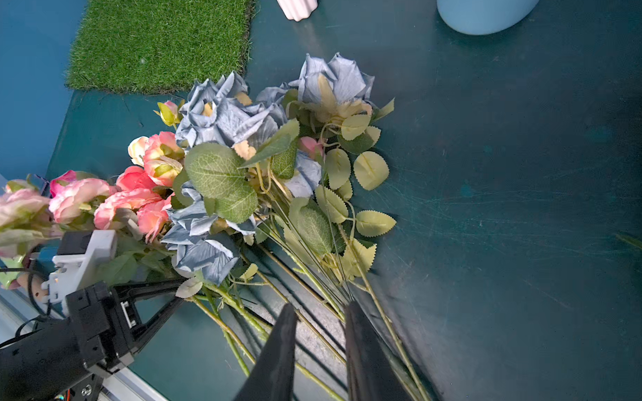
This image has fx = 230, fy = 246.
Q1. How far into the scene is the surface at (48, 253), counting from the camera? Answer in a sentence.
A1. I'd say 45.1 cm.

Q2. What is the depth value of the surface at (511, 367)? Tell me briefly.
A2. Approximately 21.9 cm.

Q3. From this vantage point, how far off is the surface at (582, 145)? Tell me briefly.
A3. Around 22.1 cm.

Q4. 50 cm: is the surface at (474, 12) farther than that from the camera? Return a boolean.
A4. False

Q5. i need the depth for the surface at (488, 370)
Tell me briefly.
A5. 22.3 cm or so.

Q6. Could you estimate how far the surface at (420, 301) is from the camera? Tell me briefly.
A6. Close to 24.6 cm.

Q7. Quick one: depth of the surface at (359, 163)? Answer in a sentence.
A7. The depth is 27.4 cm.

